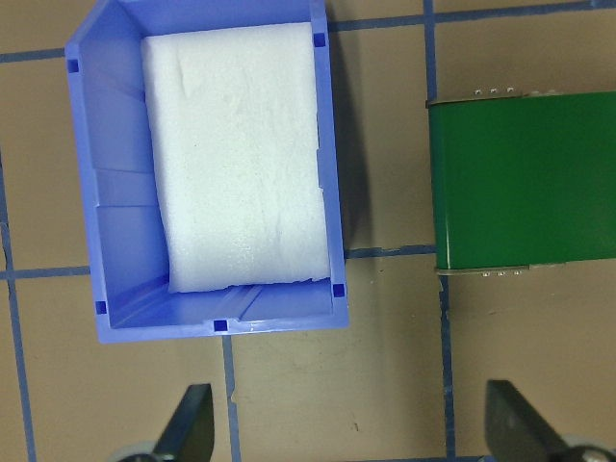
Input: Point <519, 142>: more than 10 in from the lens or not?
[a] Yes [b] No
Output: [a] Yes
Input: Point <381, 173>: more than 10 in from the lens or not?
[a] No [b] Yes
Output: [b] Yes
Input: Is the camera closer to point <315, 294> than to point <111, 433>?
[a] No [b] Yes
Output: [b] Yes
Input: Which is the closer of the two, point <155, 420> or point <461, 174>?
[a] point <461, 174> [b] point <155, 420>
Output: [a] point <461, 174>
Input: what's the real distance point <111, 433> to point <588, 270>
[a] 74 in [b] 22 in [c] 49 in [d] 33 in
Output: [b] 22 in
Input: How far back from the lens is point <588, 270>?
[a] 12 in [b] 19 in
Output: [b] 19 in
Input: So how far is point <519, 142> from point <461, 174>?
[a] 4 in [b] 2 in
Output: [b] 2 in
